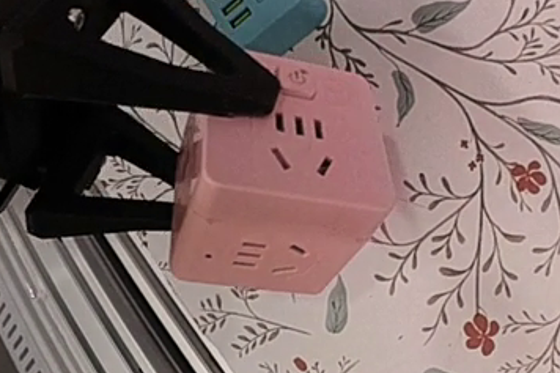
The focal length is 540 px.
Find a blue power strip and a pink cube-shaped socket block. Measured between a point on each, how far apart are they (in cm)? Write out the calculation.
Blue power strip: at (265, 5), depth ≈ 25.3 cm
Pink cube-shaped socket block: at (285, 191), depth ≈ 14.5 cm
Difference in the image plane ≈ 9.3 cm
Depth difference = 25.3 - 14.5 = 10.8 cm
Total distance = sqrt(difference in the image plane^2 + depth difference^2) = sqrt(9.3^2 + 10.8^2) = 14.3 cm
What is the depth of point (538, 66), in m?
0.20
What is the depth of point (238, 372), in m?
0.29
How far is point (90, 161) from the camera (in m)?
0.21
